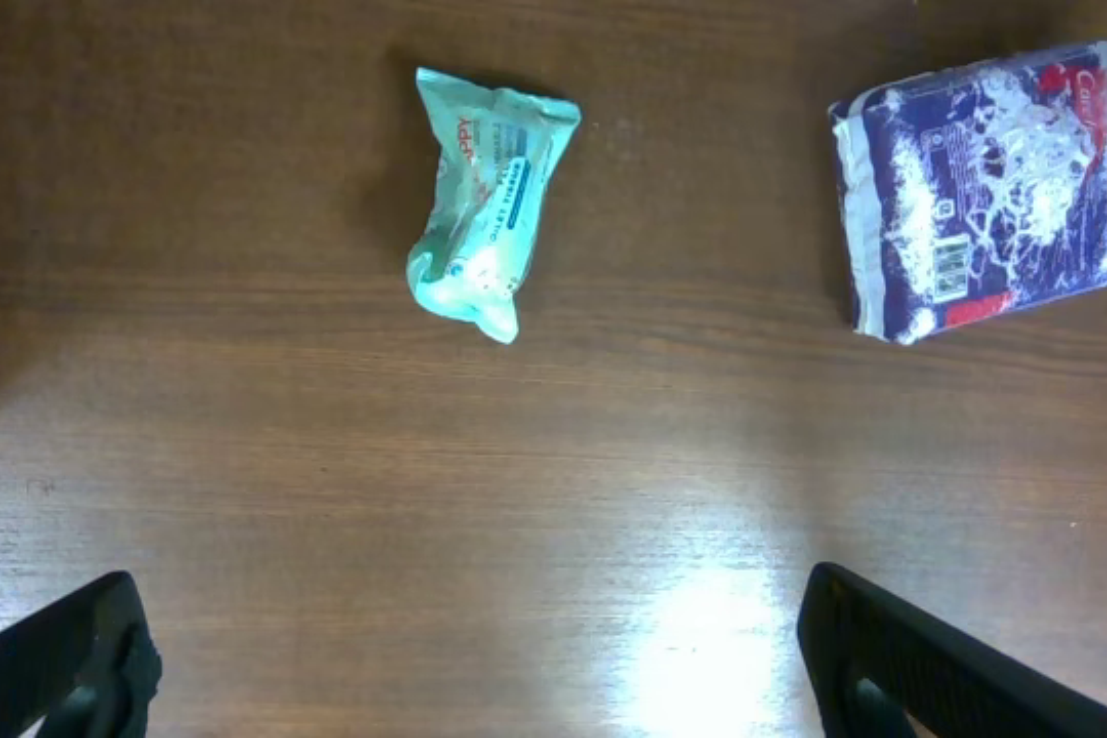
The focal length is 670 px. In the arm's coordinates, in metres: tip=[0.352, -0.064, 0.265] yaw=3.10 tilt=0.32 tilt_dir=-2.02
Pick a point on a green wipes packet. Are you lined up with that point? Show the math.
Green wipes packet: at (501, 130)
Going straight down, the gripper lands at: (407, 351)
Offset right in the picture ≈ 0.042 m
Offset up in the picture ≈ 0.110 m
Picture right, in the arm's axes = (cos(yaw), sin(yaw)) = (cos(3.10), sin(3.10)) = (-0.999, 0.042)
Picture up, in the arm's axes = (-sin(yaw), cos(yaw)) = (-0.042, -0.999)
Move = offset right * picture right + offset up * picture up = 0.042 * (-0.999, 0.042) + 0.110 * (-0.042, -0.999) = (-0.047, -0.108) m
Goal = tip + move = (0.352, -0.064) + (-0.047, -0.108) = (0.305, -0.172) m
Distance to move = sqrt((-0.047)^2 + (-0.108)^2) = 0.118 m
Lined up (within 0.02 m)? 0.118 >= 0.02, so no
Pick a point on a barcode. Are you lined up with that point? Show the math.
Barcode: at (952, 253)
Going straight down, the gripper lands at: (407, 351)
Offset right in the picture ≈ 0.273 m
Offset up in the picture ≈ 0.057 m
Picture right, in the arm's axes = (cos(yaw), sin(yaw)) = (cos(3.10), sin(3.10)) = (-0.999, 0.042)
Picture up, in the arm's axes = (-sin(yaw), cos(yaw)) = (-0.042, -0.999)
Move = offset right * picture right + offset up * picture up = 0.273 * (-0.999, 0.042) + 0.057 * (-0.042, -0.999) = (-0.275, -0.045) m
Goal = tip + move = (0.352, -0.064) + (-0.275, -0.045) = (0.077, -0.109) m
Distance to move = sqrt((-0.275)^2 + (-0.045)^2) = 0.279 m
Lined up (within 0.02 m)? 0.279 >= 0.02, so no
